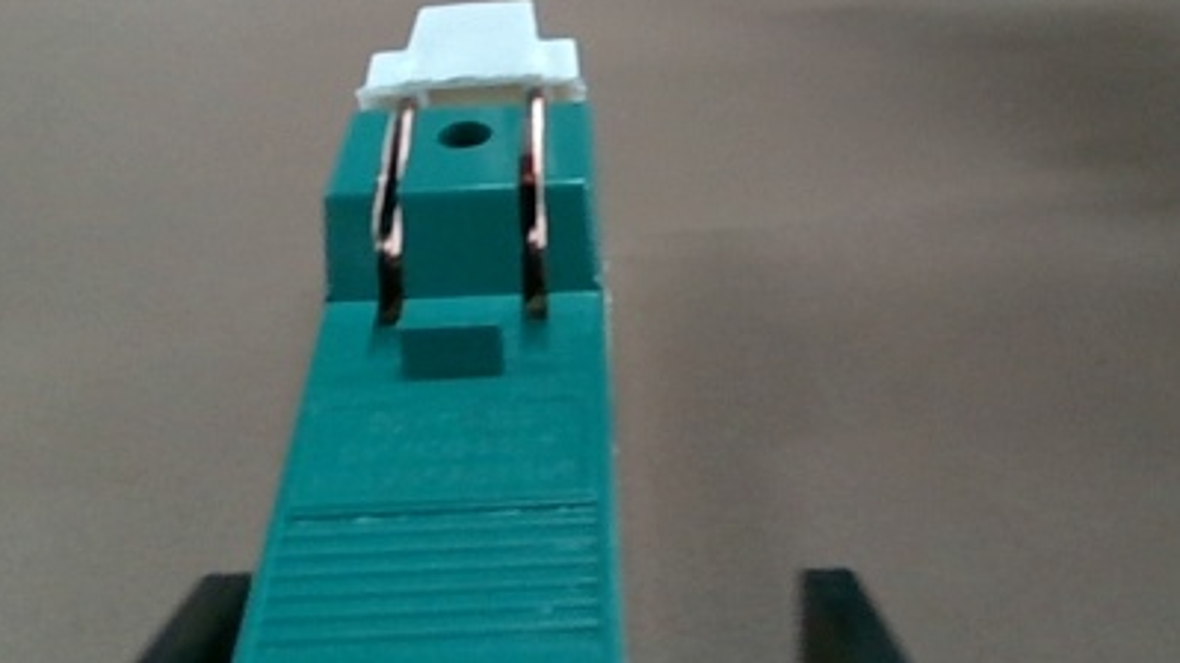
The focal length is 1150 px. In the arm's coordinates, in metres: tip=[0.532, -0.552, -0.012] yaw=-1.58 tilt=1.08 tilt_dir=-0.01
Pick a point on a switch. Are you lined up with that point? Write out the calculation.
Switch: pixel (442, 492)
Where the gripper would land if lowered vertically: (534, 615)
Error right in the picture ~ -0.009 m
Error up in the picture ~ -0.007 m (measured parallel to the ground, though from here the point appears above the landing spot)
Picture right, in the arm's axes = (cos(yaw), sin(yaw)) = (cos(-1.58), sin(-1.58)) = (-0.009, -1.000)
Picture up, in the arm's axes = (-sin(yaw), cos(yaw)) = (1.000, -0.009)
Move = error right * picture right + error up * picture up = -0.009 * (-0.009, -1.000) + (-0.007) * (1.000, -0.009) = (-0.007, 0.009) m
New position = tip + move = (0.532, -0.552) + (-0.007, 0.009) = (0.525, -0.543) m
Distance to move = sqrt((-0.007)**2 + 0.009**2) = 0.011 m
Lined up (within 0.02 m)? 0.011 < 0.02, so yes
